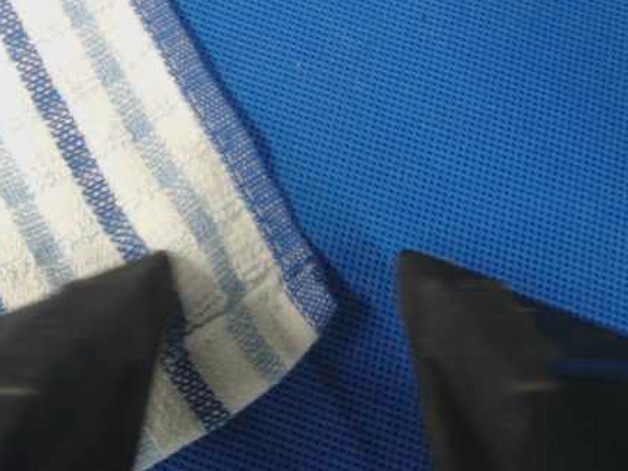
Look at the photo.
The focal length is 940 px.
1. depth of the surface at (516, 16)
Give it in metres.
approximately 0.179 metres
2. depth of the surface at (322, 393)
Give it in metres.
approximately 0.157 metres
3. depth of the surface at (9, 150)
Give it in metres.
approximately 0.159 metres
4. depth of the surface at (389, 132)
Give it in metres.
approximately 0.170 metres
